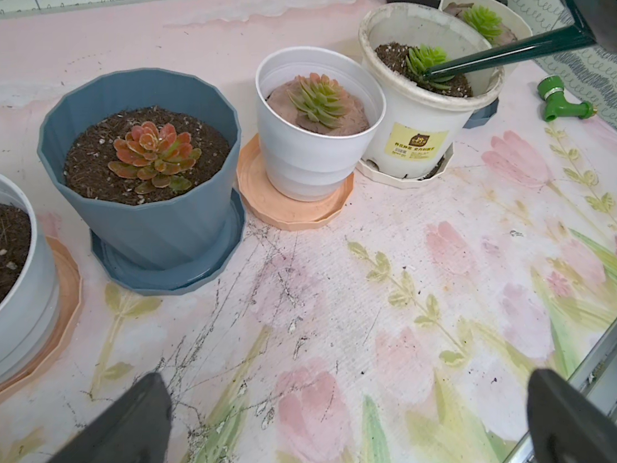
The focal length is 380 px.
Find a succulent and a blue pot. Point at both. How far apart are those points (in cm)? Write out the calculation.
Succulent: at (157, 154), depth ~ 29.6 cm
Blue pot: at (164, 233), depth ~ 28.0 cm
Offset across the image ~ 5.8 cm
Depth offset = 29.6 - 28.0 = 1.6 cm
Distance = sqrt(offset across the image**2 + depth offset**2) = sqrt(5.8**2 + 1.6**2) = 6.0 cm
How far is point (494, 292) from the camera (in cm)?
41.9
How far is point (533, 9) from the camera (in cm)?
79.3
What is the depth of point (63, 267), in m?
0.322
